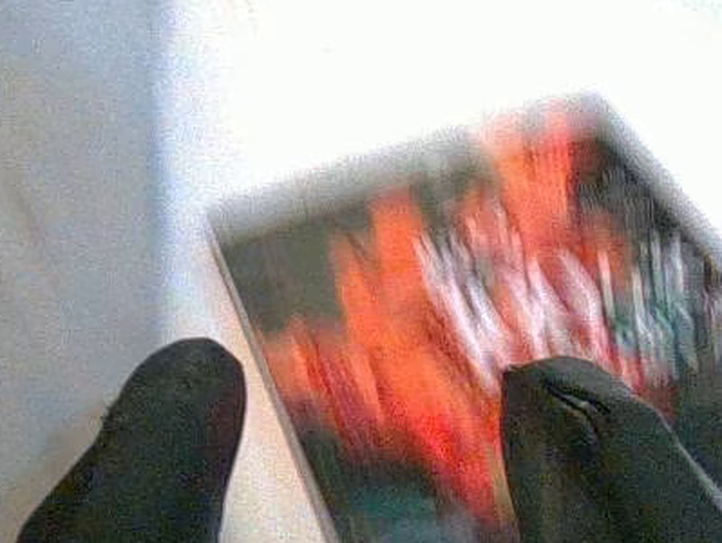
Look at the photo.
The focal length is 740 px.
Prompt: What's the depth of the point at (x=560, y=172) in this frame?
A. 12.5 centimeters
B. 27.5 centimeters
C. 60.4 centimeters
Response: B

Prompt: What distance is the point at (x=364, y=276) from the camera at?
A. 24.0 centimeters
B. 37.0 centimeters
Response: A

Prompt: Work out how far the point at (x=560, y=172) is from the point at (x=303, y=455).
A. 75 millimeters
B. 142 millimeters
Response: B

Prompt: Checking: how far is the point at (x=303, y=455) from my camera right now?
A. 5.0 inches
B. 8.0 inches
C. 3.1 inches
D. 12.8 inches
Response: B

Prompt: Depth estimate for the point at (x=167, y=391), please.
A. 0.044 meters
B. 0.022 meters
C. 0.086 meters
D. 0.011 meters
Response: C

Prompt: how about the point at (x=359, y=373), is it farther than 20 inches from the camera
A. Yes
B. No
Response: B

